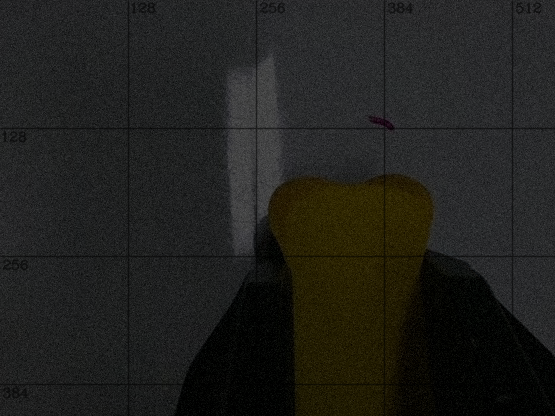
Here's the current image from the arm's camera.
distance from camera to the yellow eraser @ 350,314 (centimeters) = 8.6
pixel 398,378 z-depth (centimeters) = 8.3
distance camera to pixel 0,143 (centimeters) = 10.4
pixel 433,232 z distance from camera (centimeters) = 11.2
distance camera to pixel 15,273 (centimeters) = 9.8
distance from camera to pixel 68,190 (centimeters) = 10.3
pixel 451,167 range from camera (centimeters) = 11.6
